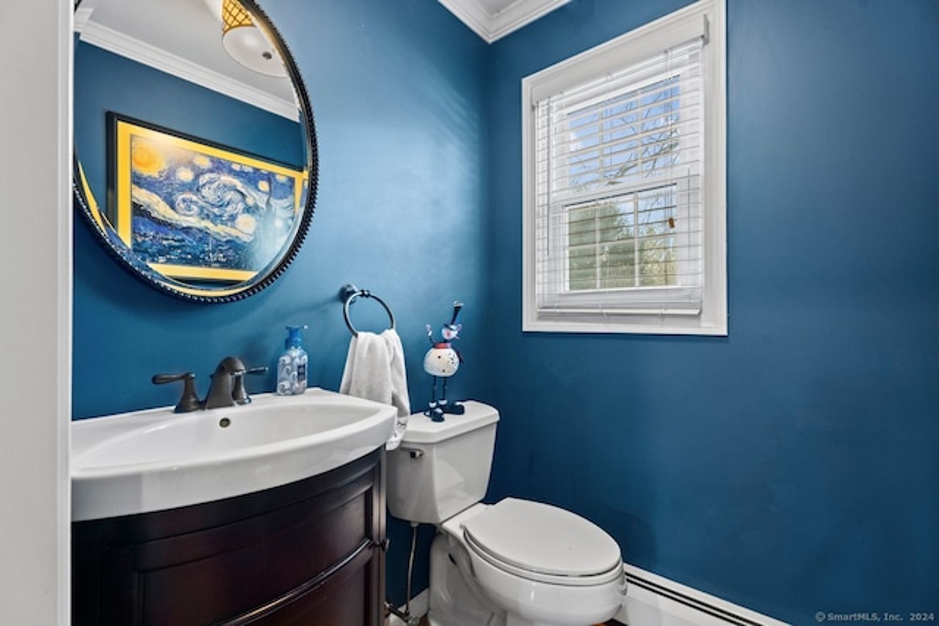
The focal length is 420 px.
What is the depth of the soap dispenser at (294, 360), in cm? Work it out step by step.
Opposite edges: (294, 326), (291, 395)
Real span ≈ 19.2 cm
Span in pixels = sqrt((294 - 291)^2 + (395 - 326)^2) = 69 px
Distance = focal length * real span / span in pixels = 420 * 19.2 / 69 = 116.9 cm
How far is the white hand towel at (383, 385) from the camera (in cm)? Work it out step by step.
Opposite edges: (374, 332), (387, 449)
Real span ≈ 35.6 cm
Span in pixels = sqrt((387 - 374)^2 + (449 - 332)^2) = 118 px
Distance = focal length * real span / span in pixels = 420 * 35.6 / 118 = 126.7 cm
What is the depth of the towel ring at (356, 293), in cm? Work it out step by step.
Opposite edges: (342, 315), (394, 316)
Real span ≈ 16.9 cm
Span in pixels = sqrt((394 - 342)^2 + (316 - 315)^2) = 52 px
Distance = focal length * real span / span in pixels = 420 * 16.9 / 52 = 136.5 cm
